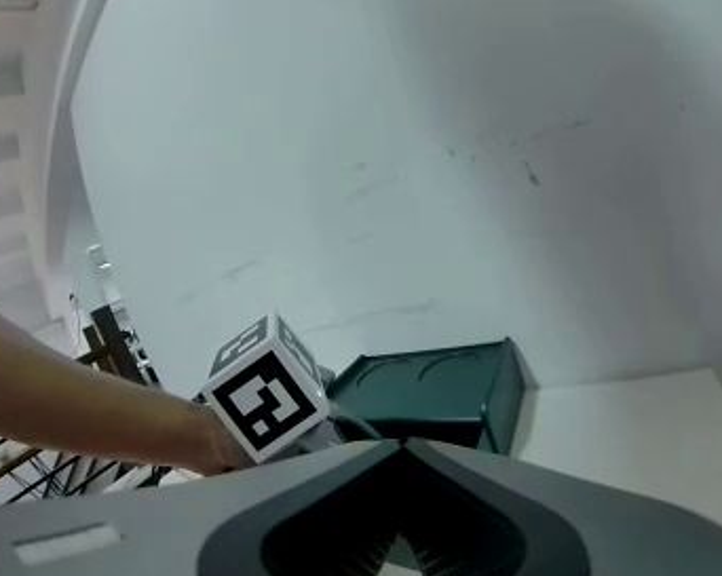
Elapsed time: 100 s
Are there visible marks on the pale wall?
Yes, there are.
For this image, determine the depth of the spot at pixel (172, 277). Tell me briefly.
It's 33.0 in away.
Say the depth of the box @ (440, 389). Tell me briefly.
Close to 13.4 in.
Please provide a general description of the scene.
A forearm extends in from the left, near a cube bearing black-and-white square markers and a dark green box-like object. A pale, scuffed wall fills most of the background. Parts of a grey and black gripper are visible along the bottom edge.
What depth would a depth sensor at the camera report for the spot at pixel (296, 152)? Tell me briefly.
About 18.1 in.
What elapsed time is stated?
100 s
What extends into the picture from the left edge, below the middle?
It is a person's bare forearm.
